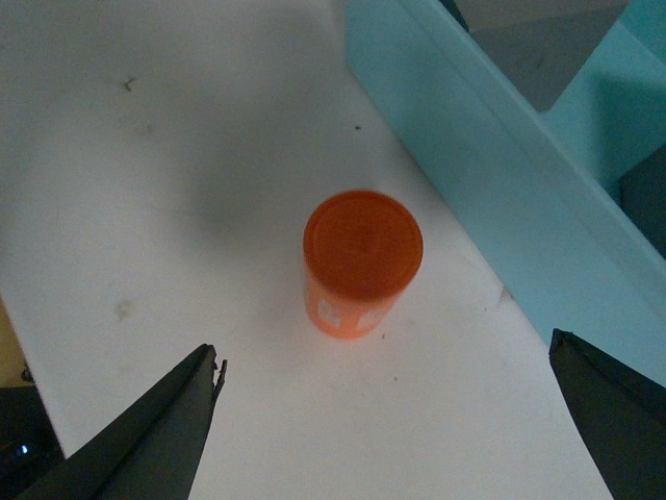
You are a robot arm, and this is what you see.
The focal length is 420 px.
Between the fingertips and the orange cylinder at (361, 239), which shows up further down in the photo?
The fingertips are further down in the photo.
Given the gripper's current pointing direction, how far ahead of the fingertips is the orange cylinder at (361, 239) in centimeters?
Roughly 6.6 centimeters ahead of the tips.
